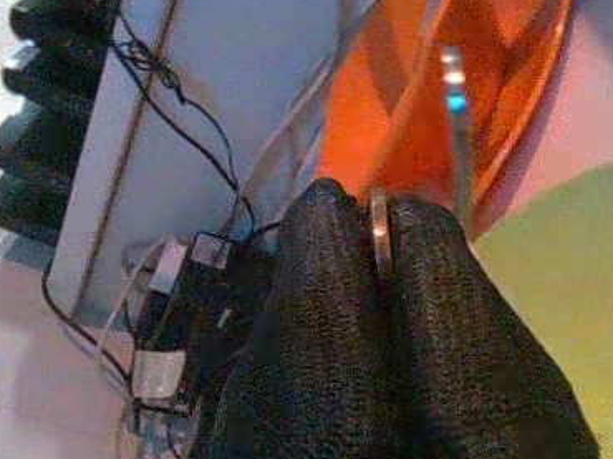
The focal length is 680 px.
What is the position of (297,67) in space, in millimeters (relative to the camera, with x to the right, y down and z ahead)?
(-8, -137, 550)

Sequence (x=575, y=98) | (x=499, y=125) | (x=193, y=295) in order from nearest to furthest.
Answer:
(x=575, y=98)
(x=499, y=125)
(x=193, y=295)

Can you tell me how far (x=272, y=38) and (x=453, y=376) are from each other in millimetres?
507

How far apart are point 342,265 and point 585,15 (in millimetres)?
256

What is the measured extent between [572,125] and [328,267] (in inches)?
8.56

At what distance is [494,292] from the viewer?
7.4 centimetres

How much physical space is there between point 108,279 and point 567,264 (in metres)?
0.631

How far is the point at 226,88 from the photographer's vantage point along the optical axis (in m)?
0.578

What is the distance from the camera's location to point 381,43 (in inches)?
16.66

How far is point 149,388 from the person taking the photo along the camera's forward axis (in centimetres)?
60.4

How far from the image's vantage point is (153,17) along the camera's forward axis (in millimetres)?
527

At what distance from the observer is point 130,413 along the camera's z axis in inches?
28.87

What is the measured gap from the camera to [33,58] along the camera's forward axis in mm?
655

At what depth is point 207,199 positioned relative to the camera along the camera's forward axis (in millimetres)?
664

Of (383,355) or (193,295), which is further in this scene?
(193,295)

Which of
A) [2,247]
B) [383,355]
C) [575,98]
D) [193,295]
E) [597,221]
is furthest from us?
[2,247]

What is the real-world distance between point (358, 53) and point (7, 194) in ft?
1.634

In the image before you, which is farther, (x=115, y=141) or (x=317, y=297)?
(x=115, y=141)

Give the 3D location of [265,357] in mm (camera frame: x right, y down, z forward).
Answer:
(-4, 13, 69)

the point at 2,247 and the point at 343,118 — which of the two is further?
the point at 2,247

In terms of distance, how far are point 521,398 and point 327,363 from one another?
0.018m

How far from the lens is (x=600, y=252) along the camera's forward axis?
20.0 centimetres

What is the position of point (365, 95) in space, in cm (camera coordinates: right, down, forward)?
(3.8, -8.8, 43.1)
